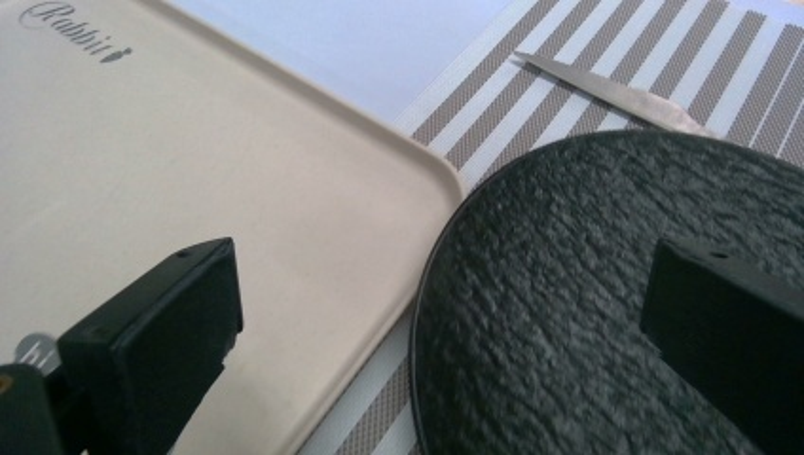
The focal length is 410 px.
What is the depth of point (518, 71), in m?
0.245
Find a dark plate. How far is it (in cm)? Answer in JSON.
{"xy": [543, 378], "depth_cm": 15.4}
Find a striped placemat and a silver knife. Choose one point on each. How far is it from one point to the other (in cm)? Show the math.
Striped placemat: at (698, 52), depth ≈ 24.7 cm
Silver knife: at (634, 101), depth ≈ 22.6 cm
Gap in the image plane ≈ 6.3 cm
Depth gap = 24.7 - 22.6 = 2.1 cm
Distance = sqrt(gap in the image plane^2 + depth gap^2) = sqrt(6.3^2 + 2.1^2) = 6.6 cm
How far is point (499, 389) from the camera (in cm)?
15.1
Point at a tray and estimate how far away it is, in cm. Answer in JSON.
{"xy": [175, 146], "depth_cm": 22.9}
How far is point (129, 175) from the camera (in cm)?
22.2
